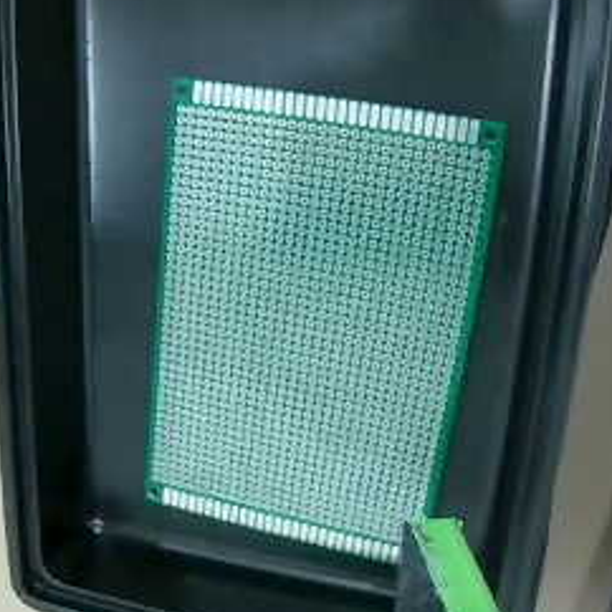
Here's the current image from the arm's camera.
**Question:** To move the shallow black plastic tray located at column 484, row 6 closer to the middle of the picture, which way would it have to go, right or left?
**Answer:** left

**Question:** Which half of a mirrored copy of this photo contains the part of the shallow black plastic tray located at column 484, row 6, left or right?
**Answer:** left

